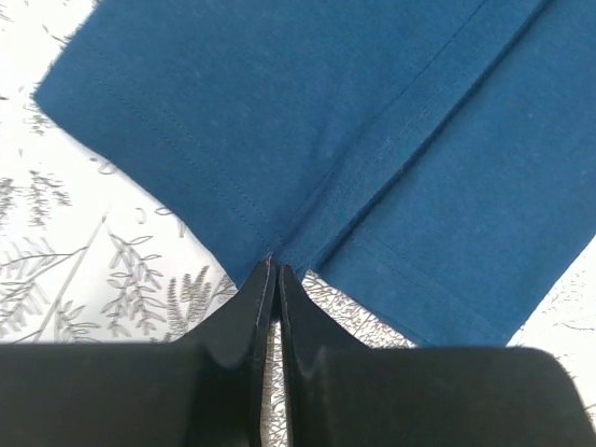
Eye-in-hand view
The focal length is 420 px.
How far does the surface at x=544, y=95 lie from the point of view of this shot?
=> 17.9 centimeters.
Length of the straight line joining the surface at x=473, y=309 and the surface at x=544, y=95?
=> 9.8 centimeters.
Is the surface at x=83, y=13 less than 5.7 centimeters away from where the picture was taken? Reply YES or NO.
=> NO.
What's the z-distance of the surface at x=473, y=309 from the camera?
=> 19.8 centimeters.
How far is the surface at x=117, y=271 from me, looking through this camera?
=> 16.1 centimeters.
what depth is the surface at x=302, y=88 at
=> 15.4 centimeters.
how far away is the surface at x=11, y=310 from the camera in this shot
=> 15.6 centimeters.
